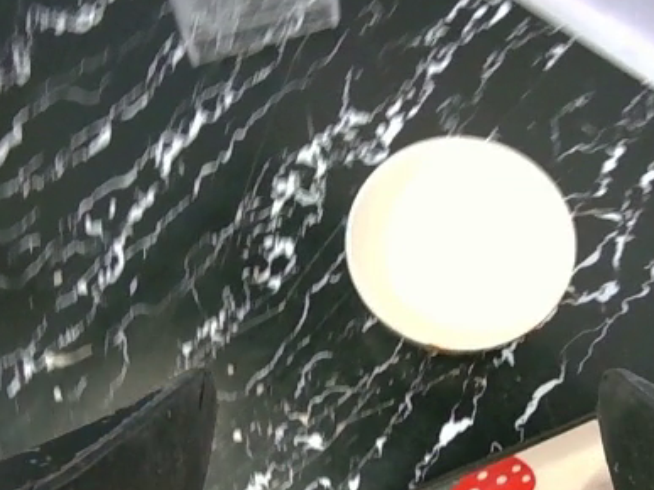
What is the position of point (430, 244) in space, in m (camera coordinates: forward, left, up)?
(0.448, -0.070, 0.001)

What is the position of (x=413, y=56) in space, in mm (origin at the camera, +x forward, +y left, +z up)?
(589, -76, 165)

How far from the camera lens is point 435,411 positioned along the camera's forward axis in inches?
18.58

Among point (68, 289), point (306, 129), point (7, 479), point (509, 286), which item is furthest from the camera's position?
point (306, 129)

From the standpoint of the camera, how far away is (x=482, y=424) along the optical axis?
1.525 ft

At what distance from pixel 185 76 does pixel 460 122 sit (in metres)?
0.240

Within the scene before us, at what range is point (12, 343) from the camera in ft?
1.712

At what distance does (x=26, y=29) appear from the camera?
2.069ft

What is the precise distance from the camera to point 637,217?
51.4cm

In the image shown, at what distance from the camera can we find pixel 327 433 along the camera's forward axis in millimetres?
474

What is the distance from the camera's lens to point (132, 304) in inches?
20.66

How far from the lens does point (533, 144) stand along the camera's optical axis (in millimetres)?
547

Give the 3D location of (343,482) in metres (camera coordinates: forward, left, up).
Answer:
(0.460, -0.012, -0.168)

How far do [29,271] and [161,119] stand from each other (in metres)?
0.161

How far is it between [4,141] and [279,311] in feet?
0.910

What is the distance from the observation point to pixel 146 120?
1.922 ft

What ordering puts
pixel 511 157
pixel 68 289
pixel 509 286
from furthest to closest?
pixel 68 289, pixel 511 157, pixel 509 286

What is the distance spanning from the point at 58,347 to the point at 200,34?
0.935 ft

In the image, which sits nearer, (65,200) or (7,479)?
(7,479)

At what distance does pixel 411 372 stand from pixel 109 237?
26.1 centimetres

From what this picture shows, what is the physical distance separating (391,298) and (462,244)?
65mm

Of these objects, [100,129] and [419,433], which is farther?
[100,129]
